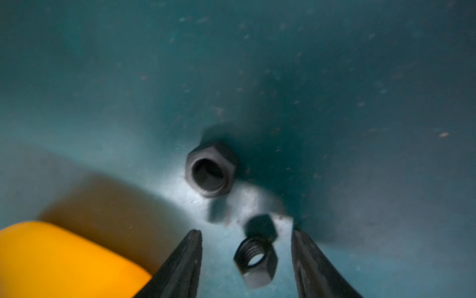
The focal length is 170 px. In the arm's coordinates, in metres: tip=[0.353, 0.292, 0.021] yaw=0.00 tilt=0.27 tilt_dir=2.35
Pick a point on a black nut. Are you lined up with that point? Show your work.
Black nut: at (256, 273)
Going straight down, the gripper lands at: (243, 230)
Error right in the image ≈ 0.010 m
Error up in the image ≈ -0.009 m
Image right, in the arm's axes = (cos(yaw), sin(yaw)) = (cos(0.00), sin(0.00)) = (1.000, 0.000)
Image up, in the arm's axes = (-sin(yaw), cos(yaw)) = (0.000, 1.000)
Move = error right × image right + error up × image up = 0.010 × (1.000, 0.000) + (-0.009) × (0.000, 1.000) = (0.010, -0.009) m
Goal = tip + move = (0.353, 0.292) + (0.010, -0.009) = (0.363, 0.283) m
Length of the move = √(0.010² + (-0.009)²) = 0.013 m
Lined up (within 0.02 m)? 0.013 < 0.02, so yes
